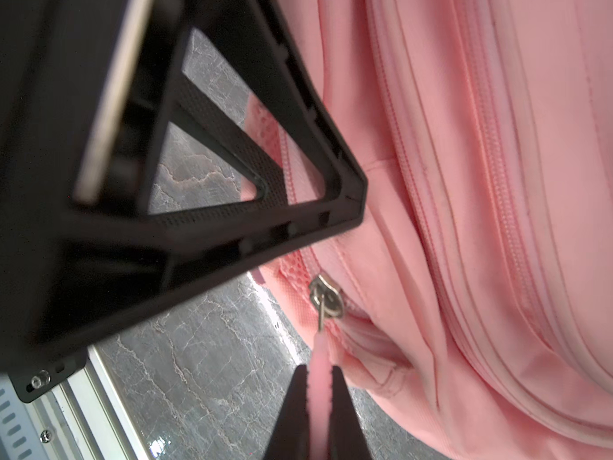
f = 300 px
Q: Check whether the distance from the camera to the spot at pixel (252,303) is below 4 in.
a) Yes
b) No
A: b
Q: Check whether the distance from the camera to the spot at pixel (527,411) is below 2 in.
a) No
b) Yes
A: a
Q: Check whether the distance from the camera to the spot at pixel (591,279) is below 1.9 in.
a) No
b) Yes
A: a
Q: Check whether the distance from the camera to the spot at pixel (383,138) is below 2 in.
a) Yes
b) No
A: b
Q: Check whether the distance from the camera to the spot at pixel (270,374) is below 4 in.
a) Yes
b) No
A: b
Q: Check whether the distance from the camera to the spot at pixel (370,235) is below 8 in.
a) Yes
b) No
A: a
